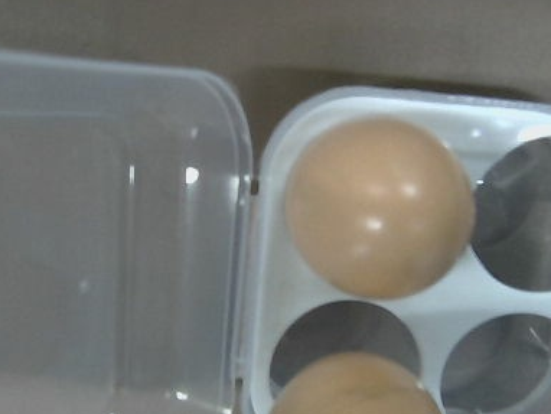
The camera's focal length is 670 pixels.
Q: Tell me the distance from the viewpoint to the surface at x=77, y=153. Use millimetres.
A: 192 millimetres
Q: Tell me the distance from the viewpoint to the surface at x=69, y=173. Use millimetres.
A: 193 millimetres
Q: Tell me the distance from the viewpoint to the surface at x=35, y=5. Use millimetres.
A: 185 millimetres
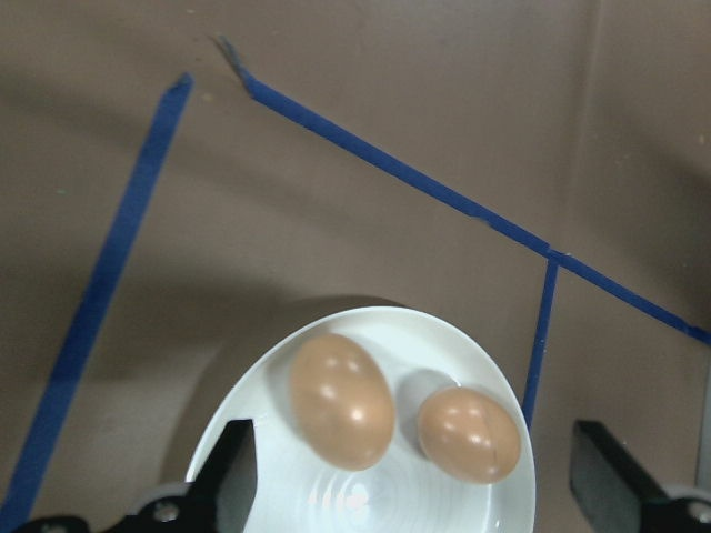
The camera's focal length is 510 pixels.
Q: Tell me the distance from the viewpoint to the surface at x=481, y=30. Use millimetres.
A: 314 millimetres
Q: Tell me the distance from the viewpoint to the surface at x=547, y=328. Use millimetres.
A: 322 millimetres
Q: Tell me the distance from the viewpoint to the surface at x=360, y=505. Use millimetres.
A: 247 millimetres
